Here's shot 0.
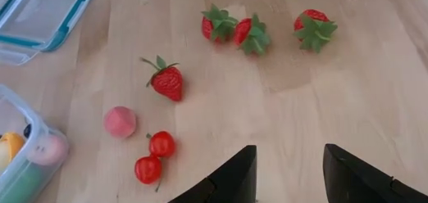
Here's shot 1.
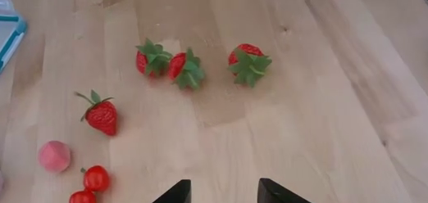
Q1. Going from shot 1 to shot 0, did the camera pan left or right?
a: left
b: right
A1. a: left

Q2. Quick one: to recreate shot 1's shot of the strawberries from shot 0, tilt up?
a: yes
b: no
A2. a: yes

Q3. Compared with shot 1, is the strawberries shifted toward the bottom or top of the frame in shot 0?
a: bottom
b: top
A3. b: top

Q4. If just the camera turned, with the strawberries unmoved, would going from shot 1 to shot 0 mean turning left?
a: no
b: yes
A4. b: yes

